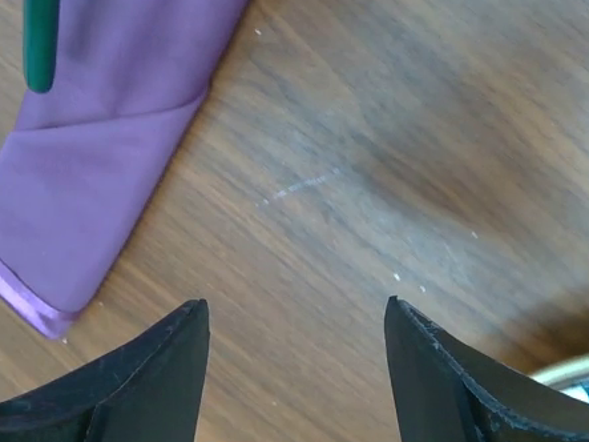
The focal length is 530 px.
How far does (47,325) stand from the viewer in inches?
11.61

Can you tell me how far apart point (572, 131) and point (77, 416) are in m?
0.18

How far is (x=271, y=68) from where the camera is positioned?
22.5cm

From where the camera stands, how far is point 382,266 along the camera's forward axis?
8.98 inches

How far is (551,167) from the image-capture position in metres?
0.19

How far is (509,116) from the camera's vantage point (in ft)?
0.63

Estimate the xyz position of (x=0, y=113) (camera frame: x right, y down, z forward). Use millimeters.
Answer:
(-165, -60, 296)

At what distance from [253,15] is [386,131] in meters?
0.07

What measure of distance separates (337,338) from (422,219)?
2.85 inches

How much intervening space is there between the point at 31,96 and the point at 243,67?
0.12m

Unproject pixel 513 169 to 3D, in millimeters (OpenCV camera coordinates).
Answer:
(83, -19, 197)

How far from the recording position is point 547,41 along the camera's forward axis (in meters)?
0.18

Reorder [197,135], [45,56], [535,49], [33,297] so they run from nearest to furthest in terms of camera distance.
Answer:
[535,49] < [45,56] < [197,135] < [33,297]

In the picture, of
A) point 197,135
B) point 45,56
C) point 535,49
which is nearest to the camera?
point 535,49

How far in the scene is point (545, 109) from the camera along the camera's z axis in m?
0.19

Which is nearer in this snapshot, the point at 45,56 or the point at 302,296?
the point at 45,56

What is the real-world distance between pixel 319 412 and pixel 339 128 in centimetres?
14.2

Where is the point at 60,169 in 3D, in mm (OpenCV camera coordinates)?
(-116, -25, 261)

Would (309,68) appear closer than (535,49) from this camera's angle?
No

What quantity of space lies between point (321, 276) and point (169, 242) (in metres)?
0.08

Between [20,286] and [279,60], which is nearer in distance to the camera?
[279,60]

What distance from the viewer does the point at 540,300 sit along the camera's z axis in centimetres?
20.4

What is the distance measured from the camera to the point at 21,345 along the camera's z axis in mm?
347
